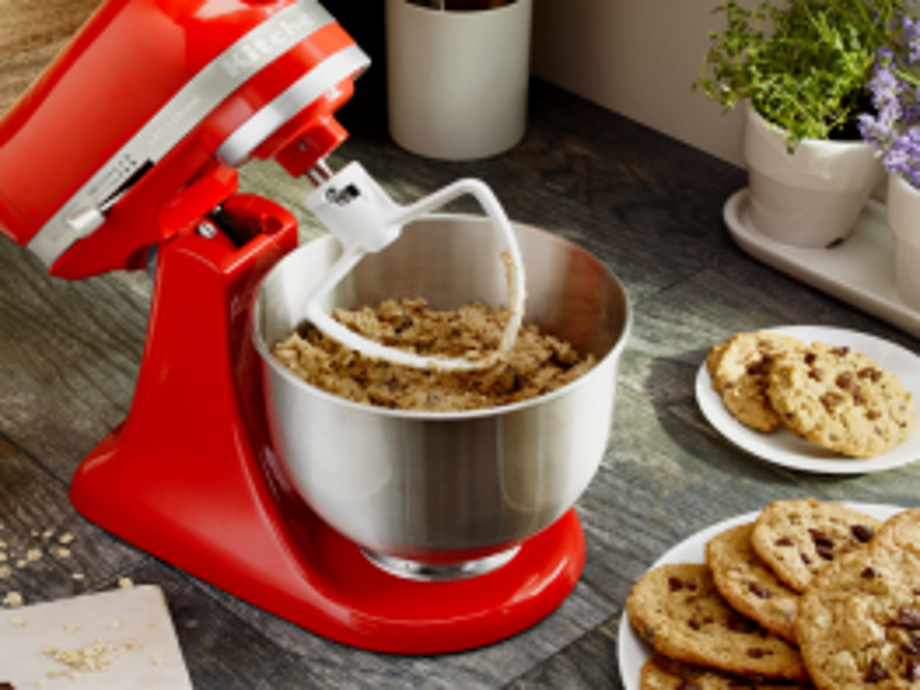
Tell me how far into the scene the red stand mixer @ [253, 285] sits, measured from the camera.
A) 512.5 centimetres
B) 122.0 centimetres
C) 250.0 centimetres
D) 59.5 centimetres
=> B) 122.0 centimetres
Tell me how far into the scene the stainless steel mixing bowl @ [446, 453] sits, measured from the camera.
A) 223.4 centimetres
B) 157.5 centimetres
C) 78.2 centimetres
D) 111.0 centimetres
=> D) 111.0 centimetres
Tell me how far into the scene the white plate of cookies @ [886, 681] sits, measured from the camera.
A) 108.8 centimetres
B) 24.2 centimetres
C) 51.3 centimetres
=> A) 108.8 centimetres
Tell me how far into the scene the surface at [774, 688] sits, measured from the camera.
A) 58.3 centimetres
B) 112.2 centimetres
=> B) 112.2 centimetres
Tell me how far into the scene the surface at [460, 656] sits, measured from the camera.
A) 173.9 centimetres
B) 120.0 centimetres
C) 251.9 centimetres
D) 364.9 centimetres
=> B) 120.0 centimetres
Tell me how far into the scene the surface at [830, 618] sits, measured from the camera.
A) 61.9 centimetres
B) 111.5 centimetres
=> B) 111.5 centimetres
